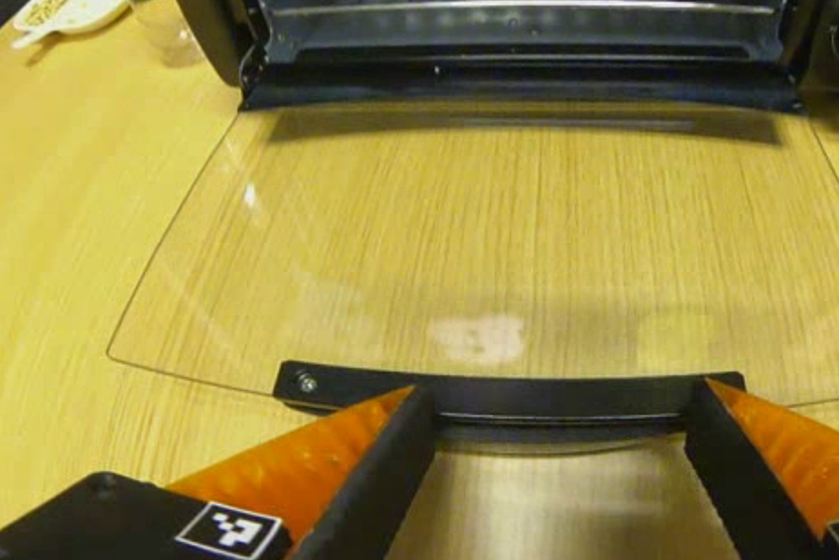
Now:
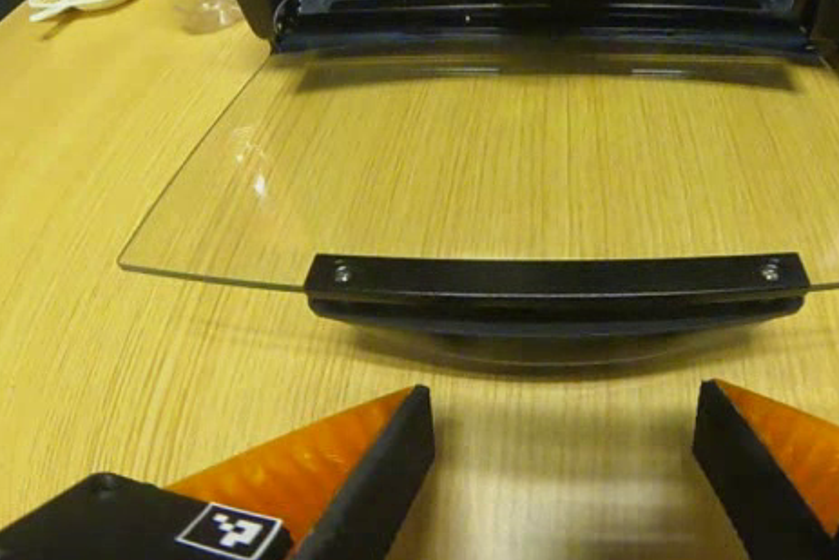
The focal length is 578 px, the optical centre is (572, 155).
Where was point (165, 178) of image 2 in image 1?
[145, 232]
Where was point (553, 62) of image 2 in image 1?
[528, 111]
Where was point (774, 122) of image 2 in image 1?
[754, 183]
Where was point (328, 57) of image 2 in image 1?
[299, 105]
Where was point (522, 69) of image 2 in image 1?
[496, 121]
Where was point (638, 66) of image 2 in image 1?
[616, 118]
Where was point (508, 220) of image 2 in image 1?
[473, 294]
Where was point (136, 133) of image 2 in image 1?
[117, 179]
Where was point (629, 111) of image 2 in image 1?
[603, 170]
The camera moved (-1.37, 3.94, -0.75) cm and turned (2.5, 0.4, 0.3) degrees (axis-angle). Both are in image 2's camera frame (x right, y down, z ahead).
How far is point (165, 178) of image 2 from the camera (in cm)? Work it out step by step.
Same point in image 1: (145, 232)
Lens distortion: too large to triangulate
Depth by eye ≈ 21.8 cm
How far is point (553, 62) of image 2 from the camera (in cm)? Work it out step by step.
Same point in image 1: (528, 111)
Lens distortion: too large to triangulate
Depth by eye ≈ 27.5 cm
